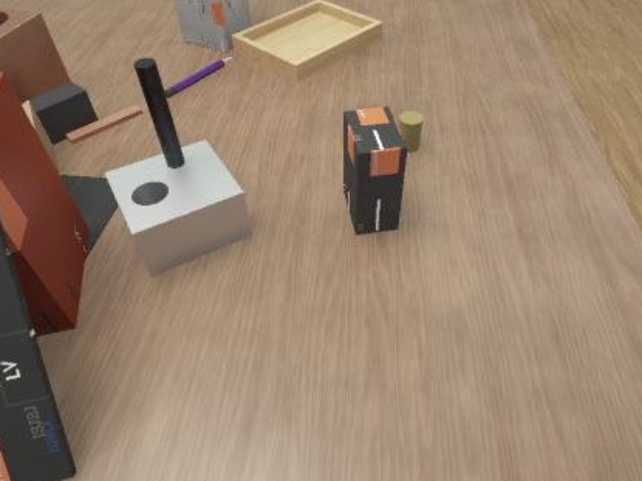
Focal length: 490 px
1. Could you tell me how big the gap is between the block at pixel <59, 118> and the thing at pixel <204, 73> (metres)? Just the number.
0.06
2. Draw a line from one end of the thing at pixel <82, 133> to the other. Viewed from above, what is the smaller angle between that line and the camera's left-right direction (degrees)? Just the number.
44
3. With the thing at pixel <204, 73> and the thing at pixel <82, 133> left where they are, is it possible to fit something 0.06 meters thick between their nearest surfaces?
no
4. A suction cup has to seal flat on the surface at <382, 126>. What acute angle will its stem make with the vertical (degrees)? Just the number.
0
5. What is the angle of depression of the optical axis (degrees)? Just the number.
47
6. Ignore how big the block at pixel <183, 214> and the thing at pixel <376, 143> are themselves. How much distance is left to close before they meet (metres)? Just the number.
0.07
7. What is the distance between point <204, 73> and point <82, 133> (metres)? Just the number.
0.13
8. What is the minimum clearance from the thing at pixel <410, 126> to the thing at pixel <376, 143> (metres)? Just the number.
0.05
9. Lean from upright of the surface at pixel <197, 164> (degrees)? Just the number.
90
